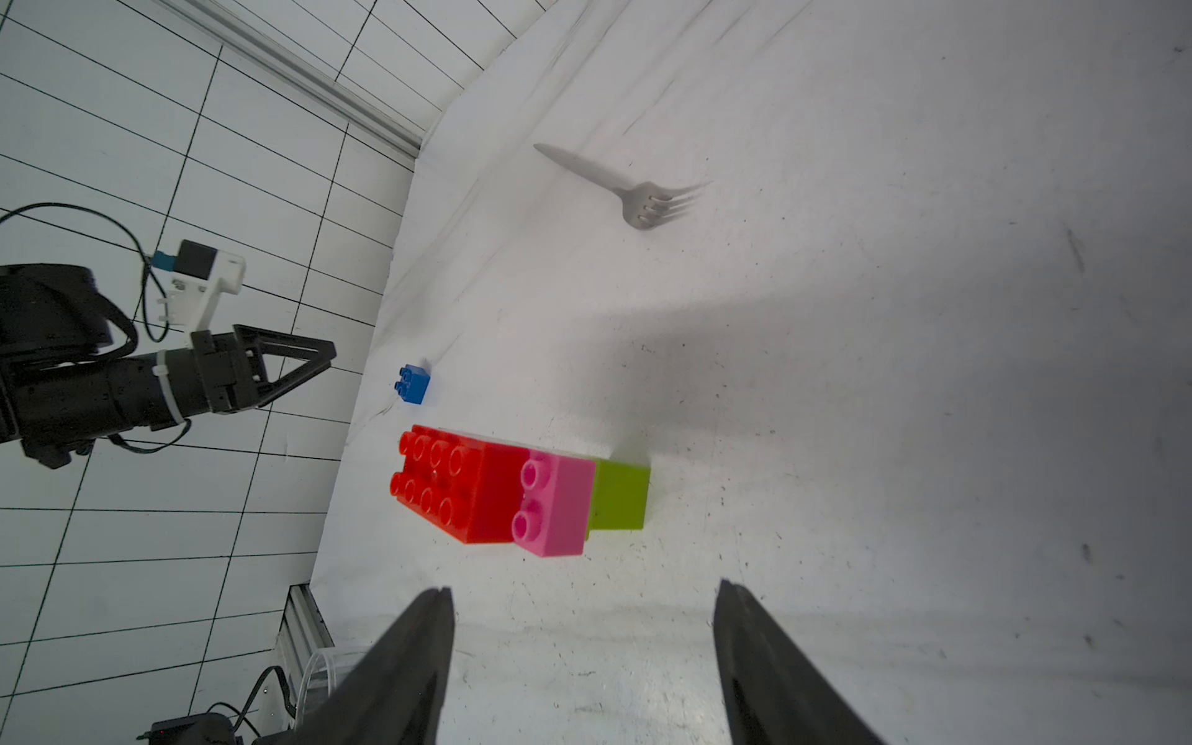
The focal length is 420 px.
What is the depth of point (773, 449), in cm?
18.4
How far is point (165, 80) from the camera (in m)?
0.544
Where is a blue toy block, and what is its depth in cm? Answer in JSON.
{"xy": [416, 379], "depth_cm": 45.3}
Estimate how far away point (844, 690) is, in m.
0.148
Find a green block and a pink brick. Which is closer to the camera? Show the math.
Green block: pixel (623, 482), depth ≈ 21.7 cm
Pink brick: pixel (556, 477), depth ≈ 14.3 cm
Comparison: 14.3 < 21.7
Closer: pink brick
